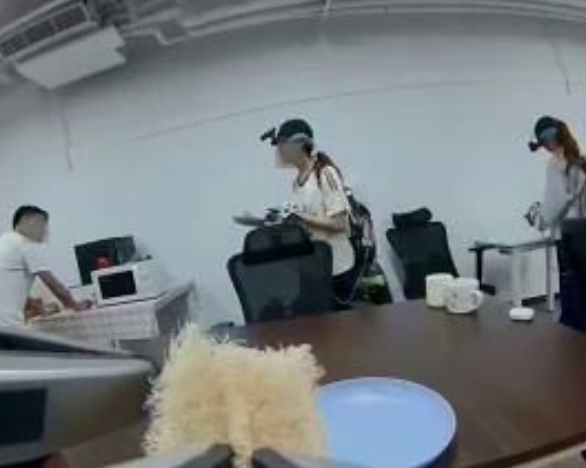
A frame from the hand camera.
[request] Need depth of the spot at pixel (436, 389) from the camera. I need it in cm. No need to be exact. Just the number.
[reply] 59
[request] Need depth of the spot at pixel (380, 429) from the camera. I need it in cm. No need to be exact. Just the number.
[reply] 49
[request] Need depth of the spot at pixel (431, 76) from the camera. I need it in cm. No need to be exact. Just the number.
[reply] 344
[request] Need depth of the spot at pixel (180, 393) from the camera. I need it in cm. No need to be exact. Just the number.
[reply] 11
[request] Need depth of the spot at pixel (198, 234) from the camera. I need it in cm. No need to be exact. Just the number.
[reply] 309
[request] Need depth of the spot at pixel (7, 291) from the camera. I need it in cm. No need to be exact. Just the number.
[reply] 157
